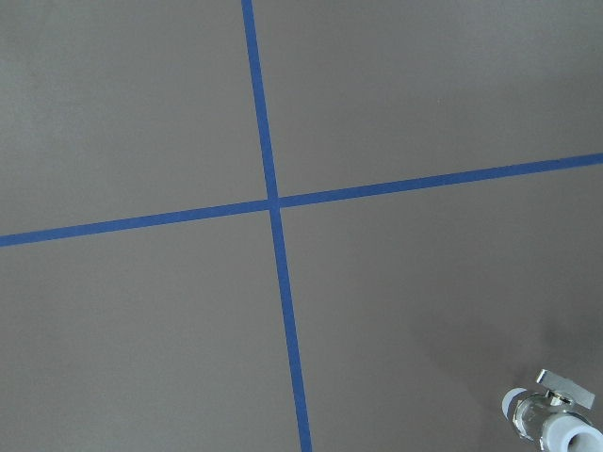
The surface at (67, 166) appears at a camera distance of 41.8 centimetres.
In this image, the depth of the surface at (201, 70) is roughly 42.1 centimetres.
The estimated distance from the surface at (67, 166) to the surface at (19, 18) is 15.7 centimetres.
